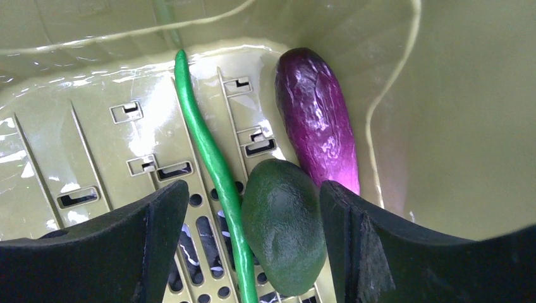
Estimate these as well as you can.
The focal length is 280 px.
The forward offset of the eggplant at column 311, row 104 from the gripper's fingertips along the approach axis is 0.045 m.
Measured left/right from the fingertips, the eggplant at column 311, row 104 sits 0.035 m right.
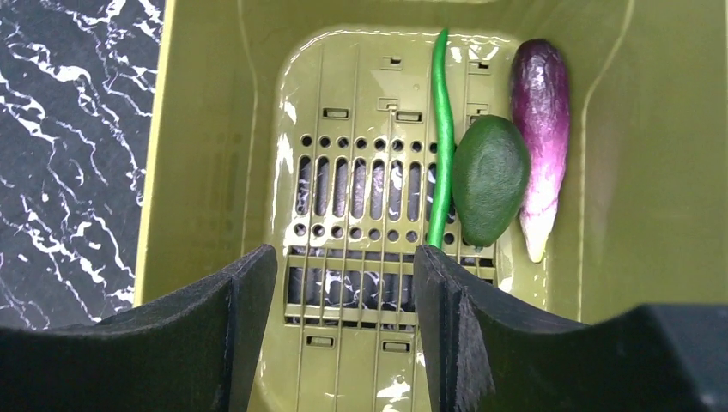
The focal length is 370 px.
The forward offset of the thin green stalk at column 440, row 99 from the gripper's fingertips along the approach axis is 0.181 m.
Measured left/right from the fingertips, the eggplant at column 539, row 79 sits 0.142 m right.
